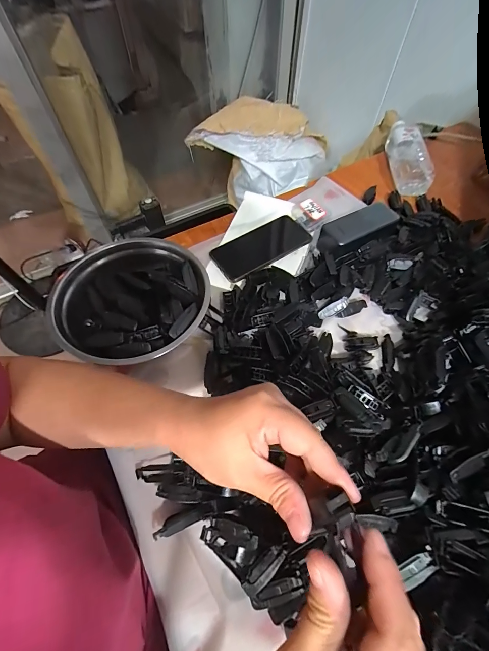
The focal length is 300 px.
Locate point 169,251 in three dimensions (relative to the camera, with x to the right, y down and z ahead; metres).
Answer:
(-0.114, -0.114, 0.456)

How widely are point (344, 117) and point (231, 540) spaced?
4.534ft

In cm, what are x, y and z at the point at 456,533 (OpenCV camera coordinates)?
(18.8, 18.4, 26.4)

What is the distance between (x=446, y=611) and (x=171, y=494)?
0.263 meters

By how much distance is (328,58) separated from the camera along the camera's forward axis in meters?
1.012

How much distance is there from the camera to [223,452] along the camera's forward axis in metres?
0.188

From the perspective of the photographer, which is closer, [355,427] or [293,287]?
[355,427]

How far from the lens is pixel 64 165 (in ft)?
3.690

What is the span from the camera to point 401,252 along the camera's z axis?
0.488 metres

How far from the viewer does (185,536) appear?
0.306 m

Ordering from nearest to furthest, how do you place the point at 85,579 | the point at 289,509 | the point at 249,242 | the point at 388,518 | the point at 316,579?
1. the point at 316,579
2. the point at 289,509
3. the point at 85,579
4. the point at 388,518
5. the point at 249,242

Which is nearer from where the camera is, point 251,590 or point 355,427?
point 251,590

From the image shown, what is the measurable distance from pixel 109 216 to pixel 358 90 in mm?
1104

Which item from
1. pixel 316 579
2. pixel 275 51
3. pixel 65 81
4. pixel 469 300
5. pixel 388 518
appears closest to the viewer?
pixel 316 579

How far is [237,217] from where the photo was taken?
539 millimetres

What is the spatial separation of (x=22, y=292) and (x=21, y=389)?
97.2 centimetres

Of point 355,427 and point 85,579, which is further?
point 355,427

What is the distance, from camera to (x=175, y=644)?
10.61 inches

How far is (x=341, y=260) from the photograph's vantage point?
0.482 meters

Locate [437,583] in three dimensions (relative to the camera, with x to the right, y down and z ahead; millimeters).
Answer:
(170, 227, 263)

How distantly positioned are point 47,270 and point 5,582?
1.247 meters

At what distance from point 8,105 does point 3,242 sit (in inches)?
28.41

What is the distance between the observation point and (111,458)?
13.44 inches
